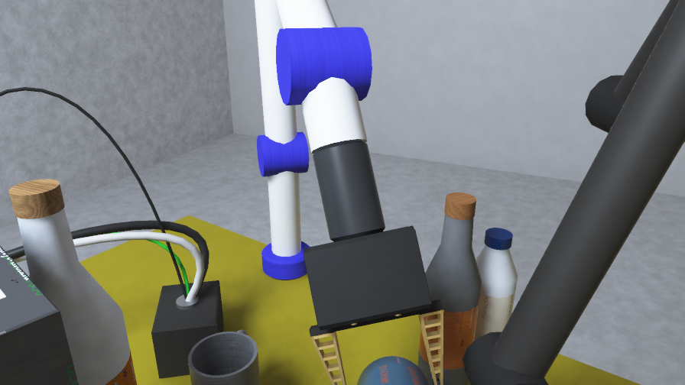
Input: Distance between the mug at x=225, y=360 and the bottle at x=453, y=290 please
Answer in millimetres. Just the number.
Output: 249
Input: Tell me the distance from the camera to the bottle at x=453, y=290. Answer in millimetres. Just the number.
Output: 511
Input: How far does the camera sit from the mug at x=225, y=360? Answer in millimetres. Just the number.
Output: 526
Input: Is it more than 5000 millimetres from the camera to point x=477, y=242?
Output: no
